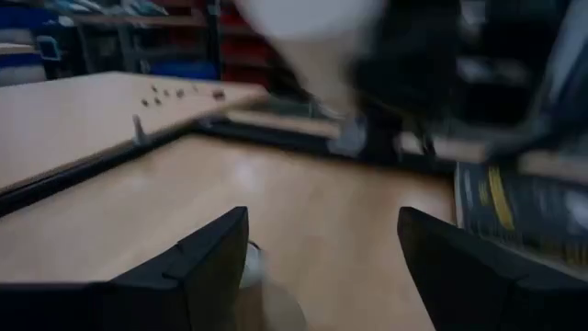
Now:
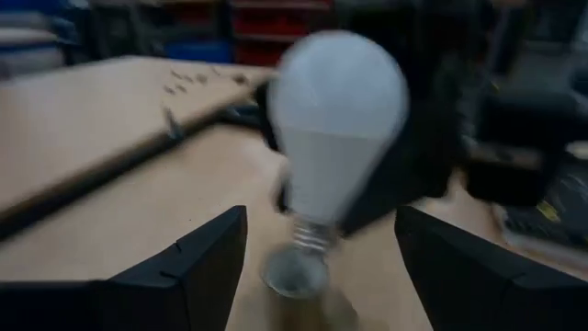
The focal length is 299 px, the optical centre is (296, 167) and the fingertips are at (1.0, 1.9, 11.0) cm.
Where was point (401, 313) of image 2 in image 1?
[351, 316]
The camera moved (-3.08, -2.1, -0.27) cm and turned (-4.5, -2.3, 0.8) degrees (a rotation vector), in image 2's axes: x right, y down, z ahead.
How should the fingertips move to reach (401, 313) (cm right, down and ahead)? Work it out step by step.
Same point in image 1: (351, 316)
Lens distortion: small
Corrected for the turn = (351, 316) rotated by (4.5, 2.3, -0.8) degrees = (363, 288)
Disparity in x = 363 - 401 = -38 px
Pixels from centre = 363 - 296 = 67 px
Depth = (focal length * move right - pixels from centre * move ahead) / disparity = (299 * (-3.08) - 67 * (-0.27)) / (-38) = (-920.92 - (-18.09)) / (-38) = -902.83 / (-38) = 23.8 cm
Right of the camera: about 8.4 cm
Down from the camera: about 11.8 cm
Offset = (right, down, depth) - fingertips = (8.4, 11.8, 23.8) - (1.0, 1.9, 11.0) = (7.4, 9.9, 12.8) cm
Between the fingers? no
